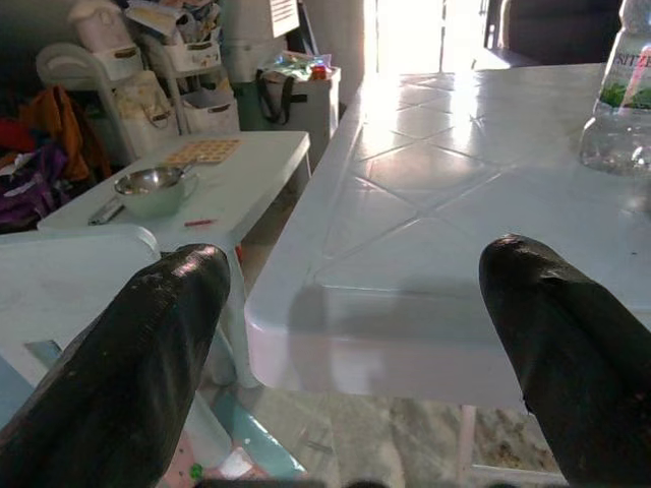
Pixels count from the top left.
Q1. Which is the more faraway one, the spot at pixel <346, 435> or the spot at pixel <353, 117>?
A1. The spot at pixel <346, 435>

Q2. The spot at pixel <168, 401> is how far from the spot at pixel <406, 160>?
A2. 32 cm

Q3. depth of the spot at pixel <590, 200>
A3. 28 cm

